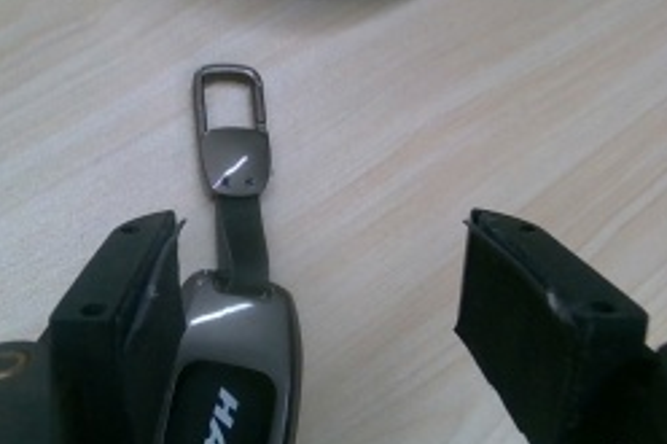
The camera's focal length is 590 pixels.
- If something struck the metal clasp on its left as seen in the photo, would the metal clasp move toward the edge or the middle of the frame?
a. the edge b. the middle
- b
- Which vertical edge of the picture, right or left, is nearest to the metal clasp?
a. left b. right
- a
